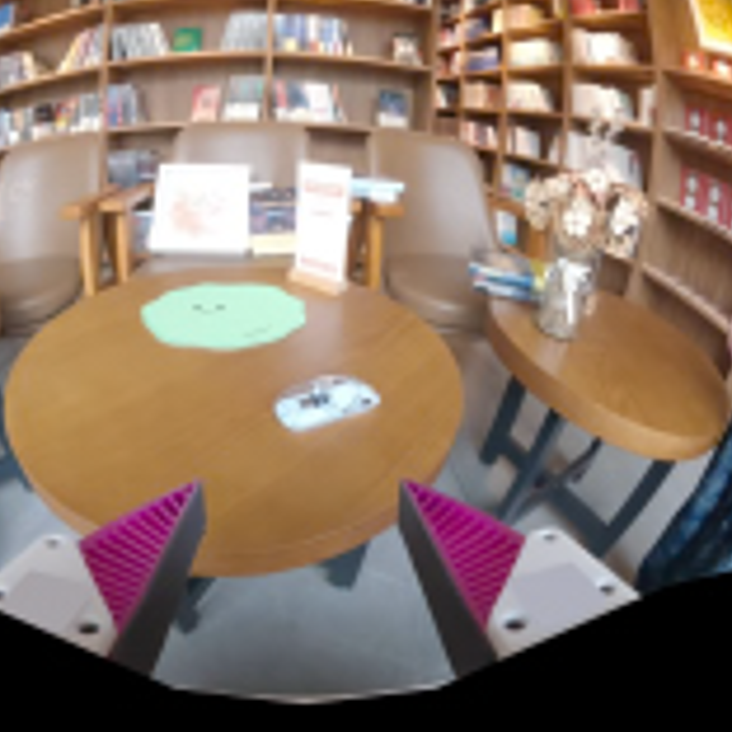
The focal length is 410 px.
Input: What's the depth of the point at (143, 321) in this frame? Use metres. Return JSON.
Output: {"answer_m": 0.544}
Input: Which of these is closer to the viewer: the round tabletop near (180, 443) or the point at (129, 72)? Return JSON.
Output: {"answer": "round tabletop near (180, 443)"}
Input: So how far away from us is the single mouse near (326, 405) in this picture? Use metres. Return JSON.
Output: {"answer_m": 0.438}
Input: What's the 3D distance the single mouse near (326, 405) to the point at (30, 307)? Use metres. Return JSON.
Output: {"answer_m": 0.844}
Input: Give the depth of the point at (387, 330) relative to the camera. Use metres. Return JSON.
Output: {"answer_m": 0.613}
Input: depth check: the point at (340, 293) vs the point at (424, 157), which is farther
Return JSON.
Output: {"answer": "point at (424, 157)"}
Input: Find the depth of the point at (30, 307). Use metres. Return JSON.
Output: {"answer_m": 0.745}
